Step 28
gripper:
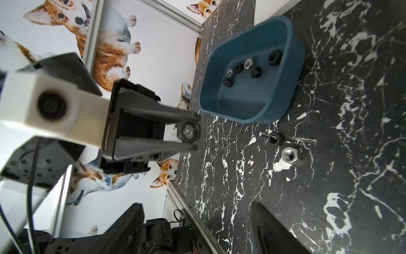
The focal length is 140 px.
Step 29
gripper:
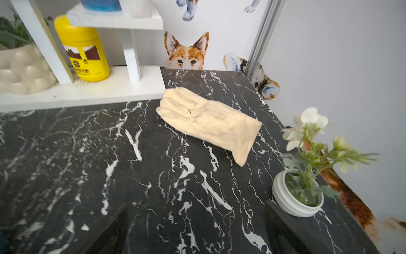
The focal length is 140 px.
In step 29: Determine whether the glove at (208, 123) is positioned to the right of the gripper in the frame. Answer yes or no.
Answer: Yes.
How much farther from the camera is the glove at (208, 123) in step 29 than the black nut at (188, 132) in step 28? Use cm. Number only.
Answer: 17.5
